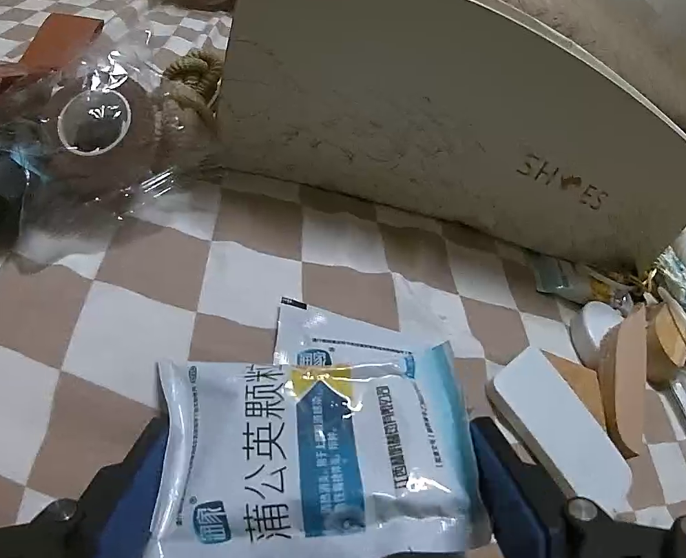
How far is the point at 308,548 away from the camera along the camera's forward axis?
0.086 metres

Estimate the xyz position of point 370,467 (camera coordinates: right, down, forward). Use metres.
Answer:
(0.007, 0.047, 0.098)

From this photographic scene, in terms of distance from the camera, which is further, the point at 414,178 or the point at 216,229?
the point at 414,178

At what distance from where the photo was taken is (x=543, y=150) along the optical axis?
0.628ft

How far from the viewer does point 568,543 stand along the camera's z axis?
6.2 centimetres

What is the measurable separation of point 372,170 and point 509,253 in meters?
0.098

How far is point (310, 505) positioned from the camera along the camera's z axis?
91mm

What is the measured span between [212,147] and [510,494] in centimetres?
17.4

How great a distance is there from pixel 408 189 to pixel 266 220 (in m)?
0.076

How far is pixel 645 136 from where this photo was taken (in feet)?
0.581

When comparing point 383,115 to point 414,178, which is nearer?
point 383,115

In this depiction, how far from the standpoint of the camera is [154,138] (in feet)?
0.488

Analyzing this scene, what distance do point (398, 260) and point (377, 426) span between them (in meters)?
0.101

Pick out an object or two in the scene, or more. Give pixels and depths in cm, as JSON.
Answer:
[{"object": "white remote control", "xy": [556, 425], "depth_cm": 15.1}]

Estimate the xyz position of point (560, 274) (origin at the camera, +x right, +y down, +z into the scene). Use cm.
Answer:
(13.4, -0.5, 23.6)

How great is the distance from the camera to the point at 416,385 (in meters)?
0.120

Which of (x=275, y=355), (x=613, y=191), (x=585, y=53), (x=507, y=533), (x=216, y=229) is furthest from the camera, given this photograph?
(x=585, y=53)

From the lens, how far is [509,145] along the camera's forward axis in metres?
0.191
